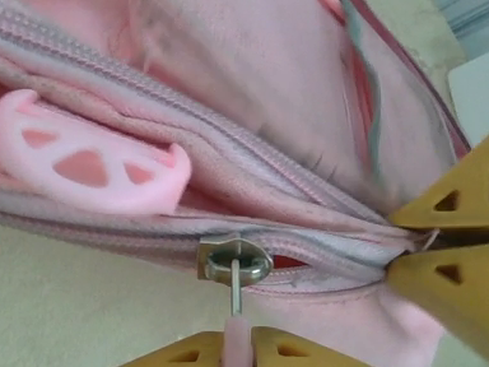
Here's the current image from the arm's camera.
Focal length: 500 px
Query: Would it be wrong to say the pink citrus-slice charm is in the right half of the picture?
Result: Yes
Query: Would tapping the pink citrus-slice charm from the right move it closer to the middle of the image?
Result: No
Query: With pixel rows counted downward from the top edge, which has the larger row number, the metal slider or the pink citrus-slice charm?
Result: The metal slider
